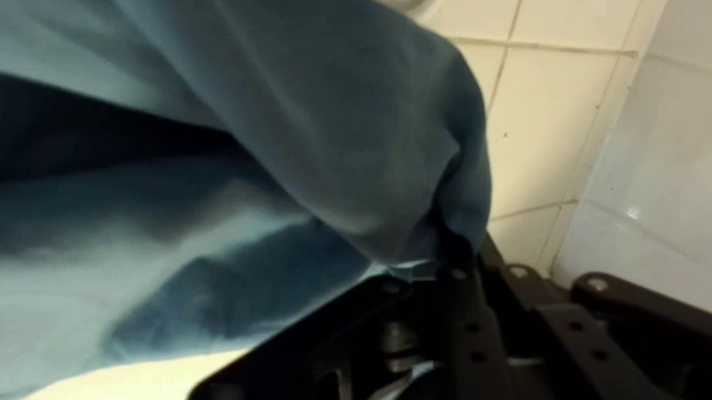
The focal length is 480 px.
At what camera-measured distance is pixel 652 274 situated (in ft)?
1.118

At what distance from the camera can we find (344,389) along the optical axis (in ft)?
0.342

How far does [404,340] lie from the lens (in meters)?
0.123

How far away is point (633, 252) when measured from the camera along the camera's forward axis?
0.350 metres

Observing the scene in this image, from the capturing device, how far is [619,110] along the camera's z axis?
1.132 feet

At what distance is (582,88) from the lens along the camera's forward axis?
31.7cm

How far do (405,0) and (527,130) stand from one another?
140 millimetres

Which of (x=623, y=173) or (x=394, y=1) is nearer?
(x=394, y=1)

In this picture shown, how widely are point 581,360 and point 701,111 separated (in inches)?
11.47

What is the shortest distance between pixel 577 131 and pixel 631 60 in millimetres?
59

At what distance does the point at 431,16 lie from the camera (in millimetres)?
218

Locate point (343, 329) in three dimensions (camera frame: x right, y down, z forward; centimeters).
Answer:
(-0.3, 2.8, 10.3)

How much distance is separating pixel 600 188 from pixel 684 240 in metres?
0.068

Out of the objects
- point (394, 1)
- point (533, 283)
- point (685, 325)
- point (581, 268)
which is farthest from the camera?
point (581, 268)

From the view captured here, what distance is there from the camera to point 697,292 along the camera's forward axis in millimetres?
317

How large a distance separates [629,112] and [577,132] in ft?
0.131

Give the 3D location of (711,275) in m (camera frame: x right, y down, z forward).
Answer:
(0.233, 0.049, 0.308)

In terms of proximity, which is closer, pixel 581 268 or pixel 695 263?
pixel 695 263

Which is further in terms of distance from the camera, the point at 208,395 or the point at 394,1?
the point at 394,1

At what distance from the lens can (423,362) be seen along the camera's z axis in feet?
0.419

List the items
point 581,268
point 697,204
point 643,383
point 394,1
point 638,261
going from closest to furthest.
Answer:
1. point 643,383
2. point 394,1
3. point 697,204
4. point 638,261
5. point 581,268

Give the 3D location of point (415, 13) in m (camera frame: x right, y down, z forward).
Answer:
(0.026, -0.083, 0.212)
